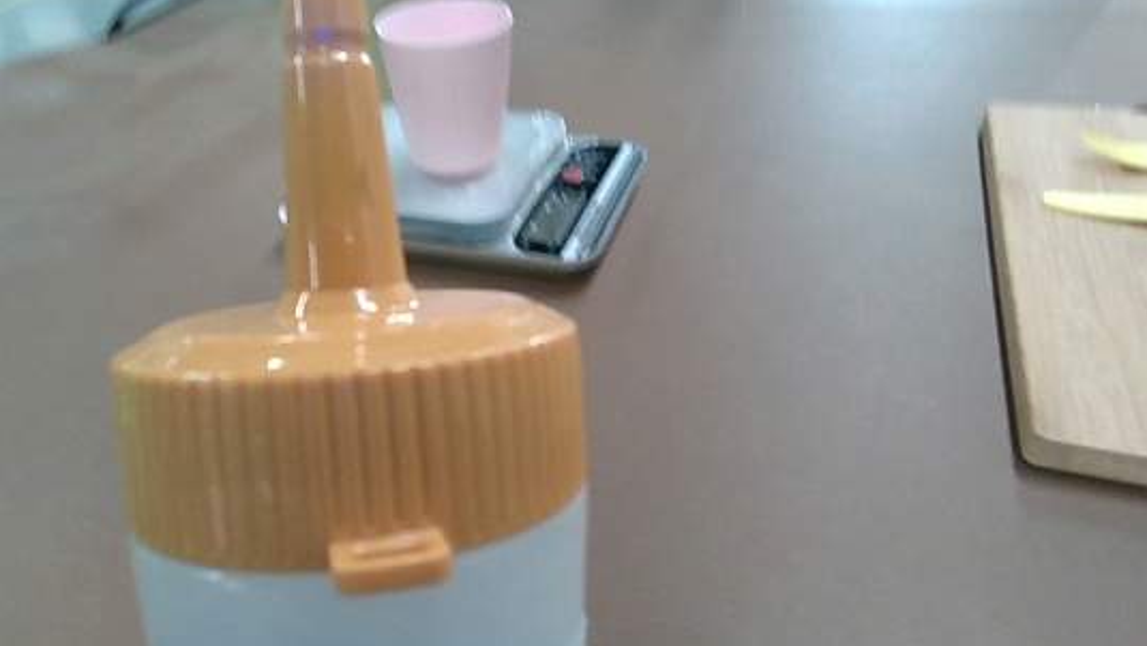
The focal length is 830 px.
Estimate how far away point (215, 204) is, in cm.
57.8
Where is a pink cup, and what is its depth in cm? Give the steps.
Pixel: (447, 43)
Opposite edges: (391, 85), (509, 85)
Size in pixels = 509 - 391 = 118 px
Real size: about 6.6 cm
Depth = focal length * real size / size in pixels = 830 * 6.6 / 118 = 46.4 cm
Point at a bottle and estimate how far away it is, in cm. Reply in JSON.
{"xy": [356, 451], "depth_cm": 7.0}
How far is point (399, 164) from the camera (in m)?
0.51
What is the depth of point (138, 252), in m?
0.54
